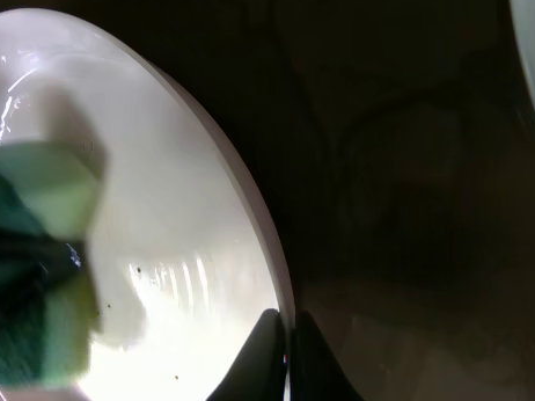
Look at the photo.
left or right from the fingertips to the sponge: Left.
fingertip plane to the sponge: 41 mm.
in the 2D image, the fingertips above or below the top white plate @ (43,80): Below.
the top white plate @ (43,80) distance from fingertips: 129 mm.
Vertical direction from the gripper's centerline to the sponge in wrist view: Up.
